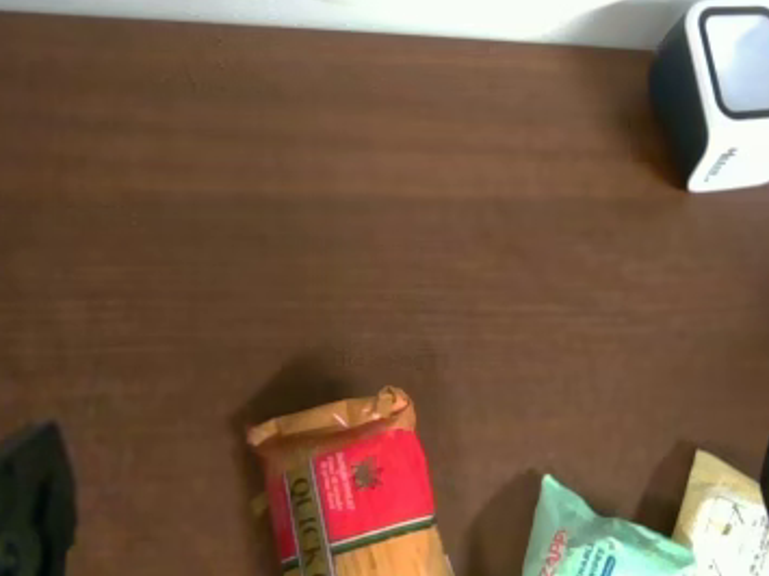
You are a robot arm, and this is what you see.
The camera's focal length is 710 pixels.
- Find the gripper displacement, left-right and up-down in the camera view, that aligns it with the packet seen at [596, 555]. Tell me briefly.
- About 8.9 cm to the right and 24.4 cm down.
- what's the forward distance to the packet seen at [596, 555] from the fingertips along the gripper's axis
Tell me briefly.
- Close to 17.2 cm.
